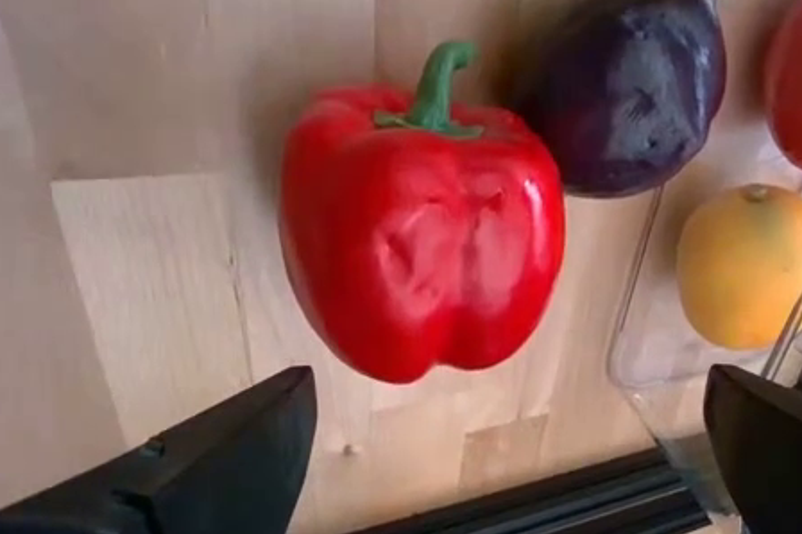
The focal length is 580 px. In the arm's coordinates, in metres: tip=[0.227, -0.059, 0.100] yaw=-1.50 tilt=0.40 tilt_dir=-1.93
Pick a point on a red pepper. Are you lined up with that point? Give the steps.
Red pepper: at (419, 221)
Spot straight below the gripper: (431, 304)
Gap right in the picture ≈ -0.003 m
Gap up in the picture ≈ 0.021 m
Picture right, in the arm's axes = (cos(yaw), sin(yaw)) = (cos(-1.50), sin(-1.50)) = (0.071, -0.997)
Picture up, in the arm's axes = (-sin(yaw), cos(yaw)) = (0.997, 0.071)
Move = gap right × picture right + gap up × picture up = -0.003 × (0.071, -0.997) + 0.021 × (0.997, 0.071) = (0.021, 0.004) m
Target = tip + move = (0.227, -0.059) + (0.021, 0.004) = (0.248, -0.055) m
Distance to move = √(0.021² + 0.004²) = 0.021 m
Lined up (within 0.02 m)? 0.021 ≥ 0.02, so no
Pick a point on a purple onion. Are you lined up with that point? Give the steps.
Purple onion: at (623, 83)
Spot straight below the gripper: (431, 304)
Gap right in the picture ≈ 0.067 m
Gap up in the picture ≈ 0.044 m
Picture right, in the arm's axes = (cos(yaw), sin(yaw)) = (cos(-1.50), sin(-1.50)) = (0.071, -0.997)
Picture up, in the arm's axes = (-sin(yaw), cos(yaw)) = (0.997, 0.071)
Move = gap right × picture right + gap up × picture up = 0.067 × (0.071, -0.997) + 0.044 × (0.997, 0.071) = (0.049, -0.064) m
Target = tip + move = (0.227, -0.059) + (0.049, -0.064) = (0.276, -0.123) m
Distance to move = √(0.049² + (-0.064)²) = 0.081 m
Lined up (within 0.02 m)? 0.081 ≥ 0.02, so no
